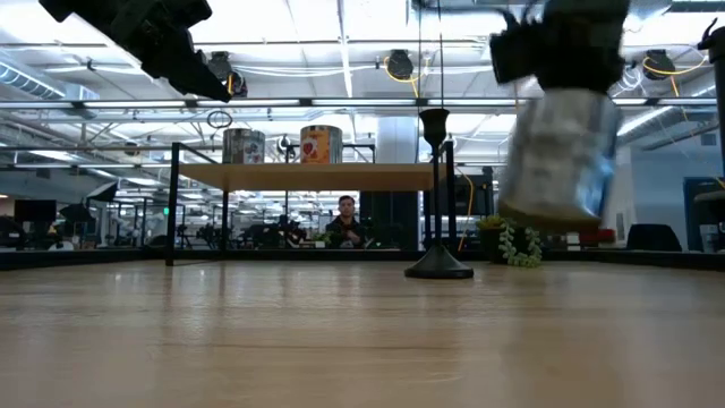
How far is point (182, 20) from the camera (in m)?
0.448
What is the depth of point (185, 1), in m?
0.418
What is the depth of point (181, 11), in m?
0.432
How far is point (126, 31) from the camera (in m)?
0.347
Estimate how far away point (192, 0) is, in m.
0.420
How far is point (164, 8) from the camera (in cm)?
36.6
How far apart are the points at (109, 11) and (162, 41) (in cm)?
7.4
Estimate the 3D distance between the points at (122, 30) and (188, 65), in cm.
7.8
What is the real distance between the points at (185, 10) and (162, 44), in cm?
6.9
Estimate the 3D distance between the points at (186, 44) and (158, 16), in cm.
4.5
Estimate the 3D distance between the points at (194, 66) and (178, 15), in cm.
7.1
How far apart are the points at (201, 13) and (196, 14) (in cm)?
0.6
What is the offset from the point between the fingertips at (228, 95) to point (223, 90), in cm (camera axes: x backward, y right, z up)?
1.6, 0.1, 0.2
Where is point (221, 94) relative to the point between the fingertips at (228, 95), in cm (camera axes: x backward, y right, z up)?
1.6, -0.2, -0.3
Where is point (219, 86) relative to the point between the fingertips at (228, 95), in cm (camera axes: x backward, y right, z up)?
1.9, -0.4, 0.5
